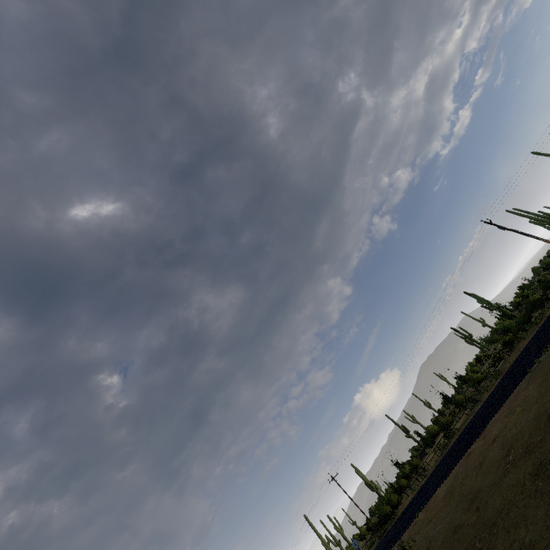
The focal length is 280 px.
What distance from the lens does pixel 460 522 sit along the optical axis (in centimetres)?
1281

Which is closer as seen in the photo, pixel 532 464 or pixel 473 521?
pixel 532 464

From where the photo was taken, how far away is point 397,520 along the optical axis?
95.8 feet

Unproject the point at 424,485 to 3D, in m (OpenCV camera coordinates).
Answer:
(14.39, 20.25, 26.39)

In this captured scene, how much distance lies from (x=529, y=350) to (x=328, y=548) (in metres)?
59.8

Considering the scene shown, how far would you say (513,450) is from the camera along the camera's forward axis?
12180 mm

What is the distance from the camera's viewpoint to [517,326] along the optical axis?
27.3m

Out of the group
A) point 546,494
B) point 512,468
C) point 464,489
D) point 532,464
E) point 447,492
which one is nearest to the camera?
point 546,494

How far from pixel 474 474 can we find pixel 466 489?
0.90 metres

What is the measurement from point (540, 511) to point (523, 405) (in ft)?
28.5

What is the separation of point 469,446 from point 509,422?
586 cm

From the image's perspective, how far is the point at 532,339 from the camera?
890 inches

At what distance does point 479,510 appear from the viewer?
38.5 ft

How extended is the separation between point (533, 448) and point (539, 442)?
0.39 metres

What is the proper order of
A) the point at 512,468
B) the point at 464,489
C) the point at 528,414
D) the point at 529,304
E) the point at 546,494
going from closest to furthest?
the point at 546,494, the point at 512,468, the point at 528,414, the point at 464,489, the point at 529,304

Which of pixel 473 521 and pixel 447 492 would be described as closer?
pixel 473 521

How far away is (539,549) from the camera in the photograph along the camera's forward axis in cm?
699

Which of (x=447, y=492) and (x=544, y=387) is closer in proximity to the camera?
(x=544, y=387)

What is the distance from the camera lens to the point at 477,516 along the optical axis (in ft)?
38.2

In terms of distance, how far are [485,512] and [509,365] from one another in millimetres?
18776

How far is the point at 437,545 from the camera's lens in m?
13.8

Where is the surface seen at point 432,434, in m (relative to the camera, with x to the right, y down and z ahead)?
(24.87, 25.14, 43.38)

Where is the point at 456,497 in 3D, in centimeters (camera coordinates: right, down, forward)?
(1024, 1251, 1549)
